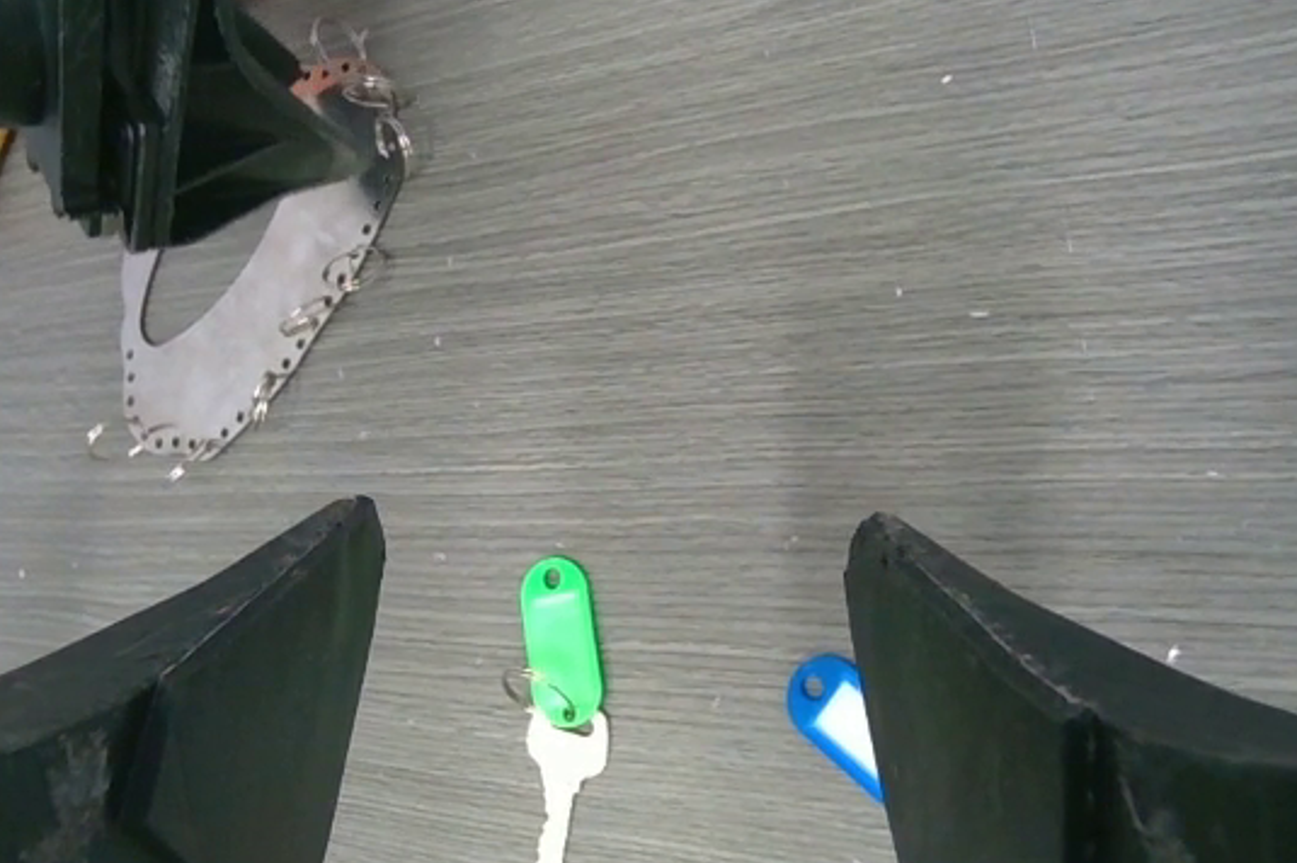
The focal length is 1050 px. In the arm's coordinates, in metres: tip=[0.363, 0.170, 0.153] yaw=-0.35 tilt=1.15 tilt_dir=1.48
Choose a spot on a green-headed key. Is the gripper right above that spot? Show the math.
Green-headed key: at (558, 663)
Spot straight below the gripper: (881, 576)
Error right in the picture ≈ -0.095 m
Error up in the picture ≈ -0.022 m
Picture right, in the arm's axes = (cos(yaw), sin(yaw)) = (cos(-0.35), sin(-0.35)) = (0.939, -0.343)
Picture up, in the arm's axes = (-sin(yaw), cos(yaw)) = (0.343, 0.939)
Move = error right * picture right + error up * picture up = -0.095 * (0.939, -0.343) + (-0.022) * (0.343, 0.939) = (-0.097, 0.012) m
New position = tip + move = (0.363, 0.170) + (-0.097, 0.012) = (0.266, 0.182) m
Length of the move = sqrt((-0.097)^2 + 0.012^2) = 0.098 m
Lined up (within 0.02 m)? 0.098 >= 0.02, so no
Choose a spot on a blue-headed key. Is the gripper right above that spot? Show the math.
Blue-headed key: at (823, 709)
Spot straight below the gripper: (881, 576)
Error right in the picture ≈ -0.017 m
Error up in the picture ≈ -0.033 m
Picture right, in the arm's axes = (cos(yaw), sin(yaw)) = (cos(-0.35), sin(-0.35)) = (0.939, -0.343)
Picture up, in the arm's axes = (-sin(yaw), cos(yaw)) = (0.343, 0.939)
Move = error right * picture right + error up * picture up = -0.017 * (0.939, -0.343) + (-0.033) * (0.343, 0.939) = (-0.027, -0.025) m
New position = tip + move = (0.363, 0.170) + (-0.027, -0.025) = (0.336, 0.145) m
Length of the move = sqrt((-0.027)^2 + (-0.025)^2) = 0.037 m
Lined up (within 0.02 m)? 0.037 >= 0.02, so no
